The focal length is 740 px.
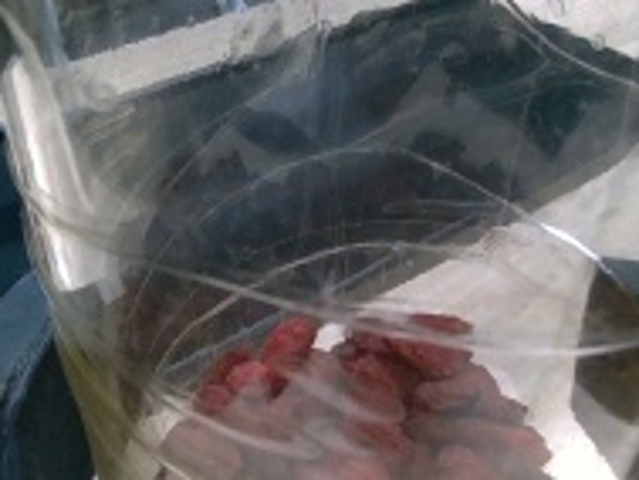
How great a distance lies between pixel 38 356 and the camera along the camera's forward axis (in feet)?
0.24

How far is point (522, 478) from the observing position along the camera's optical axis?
0.07 metres

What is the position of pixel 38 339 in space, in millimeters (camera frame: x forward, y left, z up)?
(77, 30, -11)

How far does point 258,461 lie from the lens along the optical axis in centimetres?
6.5

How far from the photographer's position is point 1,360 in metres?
0.07

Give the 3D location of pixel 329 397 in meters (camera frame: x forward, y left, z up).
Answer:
(0.062, -0.001, -0.013)

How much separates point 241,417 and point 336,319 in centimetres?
1.3

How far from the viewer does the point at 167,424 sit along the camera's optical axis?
0.221 feet

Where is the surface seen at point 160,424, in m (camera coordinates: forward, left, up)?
(0.068, 0.015, -0.017)

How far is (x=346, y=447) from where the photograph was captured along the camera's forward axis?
6.3 centimetres

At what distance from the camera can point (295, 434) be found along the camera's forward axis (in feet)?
0.21

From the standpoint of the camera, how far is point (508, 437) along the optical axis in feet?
0.21

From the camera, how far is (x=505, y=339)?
0.196 ft
